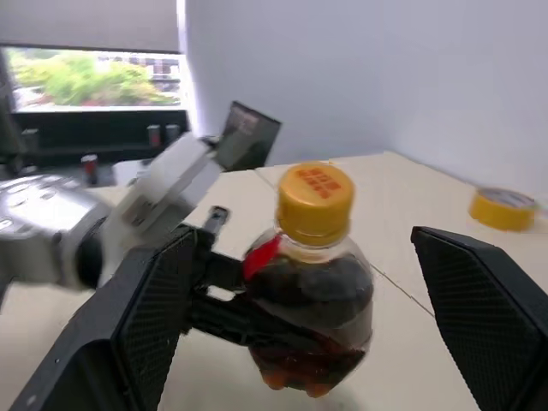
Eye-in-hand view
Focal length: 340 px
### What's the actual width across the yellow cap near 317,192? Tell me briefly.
About 2.4 cm.

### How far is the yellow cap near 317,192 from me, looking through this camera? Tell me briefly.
Around 11.2 cm.

